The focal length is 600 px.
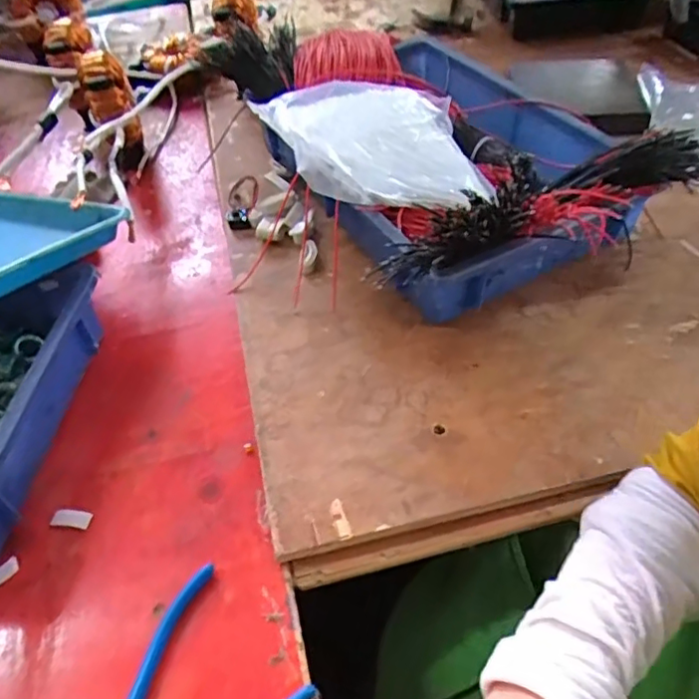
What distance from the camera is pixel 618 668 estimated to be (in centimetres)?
31.9

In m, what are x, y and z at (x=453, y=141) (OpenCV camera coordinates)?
(0.112, -0.223, 0.643)

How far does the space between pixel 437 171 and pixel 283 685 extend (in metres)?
0.480

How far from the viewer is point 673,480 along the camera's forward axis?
1.259 feet

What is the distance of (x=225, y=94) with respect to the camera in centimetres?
91.1

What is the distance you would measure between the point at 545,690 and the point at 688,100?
83.6cm

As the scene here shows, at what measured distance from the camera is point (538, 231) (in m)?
0.491

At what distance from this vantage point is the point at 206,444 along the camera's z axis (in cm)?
52.2

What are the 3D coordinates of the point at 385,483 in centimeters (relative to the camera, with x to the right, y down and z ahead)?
(2.9, 10.6, 47.1)

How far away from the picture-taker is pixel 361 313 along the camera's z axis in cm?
58.8

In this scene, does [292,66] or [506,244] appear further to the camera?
[292,66]

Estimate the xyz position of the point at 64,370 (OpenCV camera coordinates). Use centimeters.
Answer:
(-25.5, 1.9, 53.5)

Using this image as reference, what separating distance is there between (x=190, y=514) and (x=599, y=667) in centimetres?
31.0

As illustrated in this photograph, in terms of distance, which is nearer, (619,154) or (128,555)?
(128,555)

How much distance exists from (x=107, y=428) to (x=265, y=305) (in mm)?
191

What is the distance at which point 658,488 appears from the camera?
38.9 centimetres

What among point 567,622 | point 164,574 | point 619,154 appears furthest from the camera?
point 619,154

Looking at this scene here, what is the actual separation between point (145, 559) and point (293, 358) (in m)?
0.212

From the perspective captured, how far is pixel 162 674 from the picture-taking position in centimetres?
39.9

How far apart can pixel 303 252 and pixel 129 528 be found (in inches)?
12.64

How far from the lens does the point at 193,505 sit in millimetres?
486

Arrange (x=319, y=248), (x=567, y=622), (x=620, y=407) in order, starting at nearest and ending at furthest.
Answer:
(x=567, y=622)
(x=620, y=407)
(x=319, y=248)

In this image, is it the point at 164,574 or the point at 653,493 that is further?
the point at 164,574
